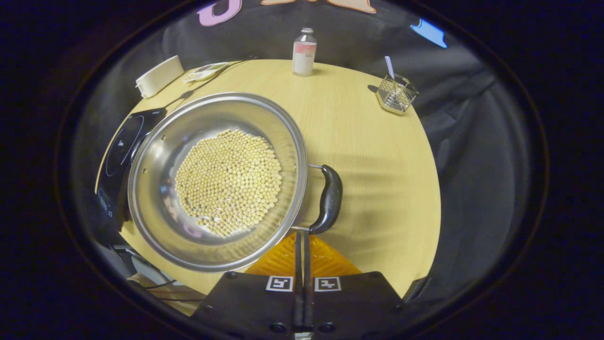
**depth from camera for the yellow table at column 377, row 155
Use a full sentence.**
From the viewpoint of this photo, the yellow table at column 377, row 155 is 27.0 cm away.

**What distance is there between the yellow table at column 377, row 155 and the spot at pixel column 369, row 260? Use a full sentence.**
The distance of the yellow table at column 377, row 155 from the spot at pixel column 369, row 260 is about 21.6 cm.

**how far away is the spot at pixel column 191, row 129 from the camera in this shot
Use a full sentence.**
From where the picture was taken, the spot at pixel column 191, row 129 is about 21.2 cm away.

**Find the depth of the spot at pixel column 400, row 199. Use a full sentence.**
The depth of the spot at pixel column 400, row 199 is 23.3 cm.

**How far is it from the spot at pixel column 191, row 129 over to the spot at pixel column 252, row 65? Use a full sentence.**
As the crow flies, the spot at pixel column 191, row 129 to the spot at pixel column 252, row 65 is 42.5 cm.

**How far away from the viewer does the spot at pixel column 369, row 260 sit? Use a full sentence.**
Measured from the camera, the spot at pixel column 369, row 260 is 18.5 cm away.

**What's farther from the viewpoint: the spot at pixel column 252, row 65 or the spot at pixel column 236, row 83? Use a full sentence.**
Checking the spot at pixel column 252, row 65 against the spot at pixel column 236, row 83, the farther from the camera turns out to be the spot at pixel column 252, row 65.

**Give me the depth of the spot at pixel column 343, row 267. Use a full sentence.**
The camera sees the spot at pixel column 343, row 267 at a depth of 8.0 cm.

